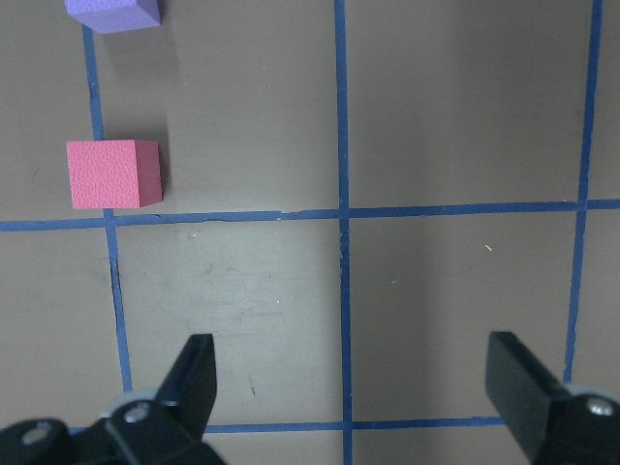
[request] Check the photo: how much farther is the spot at [380, 266] than the spot at [598, 442] in m?
[reply] 0.383
[request] In three-dimensional space, how far apart are the spot at [3, 201] and the spot at [548, 44] in m?
[reply] 0.561
[request] If I'm looking through this camera, how far away is the spot at [219, 244] in m?
[reply] 0.466
[request] How far does the spot at [3, 201] lie from the point of view of this shot in m?
[reply] 0.459
[request] Roughly how far is the spot at [598, 325] from the spot at [202, 141] in the actual scene in m?
[reply] 0.455
